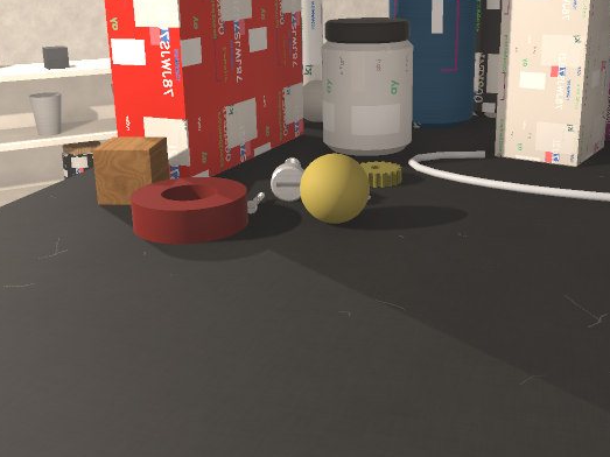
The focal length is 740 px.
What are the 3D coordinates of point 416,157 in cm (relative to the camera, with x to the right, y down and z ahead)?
(8.3, -5.2, 54.7)

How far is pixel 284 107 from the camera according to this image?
61.2cm

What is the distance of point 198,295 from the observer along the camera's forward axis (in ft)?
1.114

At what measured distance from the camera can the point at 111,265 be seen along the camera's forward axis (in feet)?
1.235

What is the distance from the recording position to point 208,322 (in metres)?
0.314

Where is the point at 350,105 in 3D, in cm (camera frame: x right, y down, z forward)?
(3.4, -9.3, 55.8)

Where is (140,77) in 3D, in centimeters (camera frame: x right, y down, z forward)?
(-11.0, -10.1, 49.4)

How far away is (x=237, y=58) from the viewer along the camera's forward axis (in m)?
0.536

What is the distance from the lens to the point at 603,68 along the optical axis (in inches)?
21.38

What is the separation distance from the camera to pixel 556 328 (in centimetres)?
30.1

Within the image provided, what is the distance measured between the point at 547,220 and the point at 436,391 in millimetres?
196

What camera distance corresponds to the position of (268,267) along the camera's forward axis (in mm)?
368

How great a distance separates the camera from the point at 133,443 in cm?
23.7
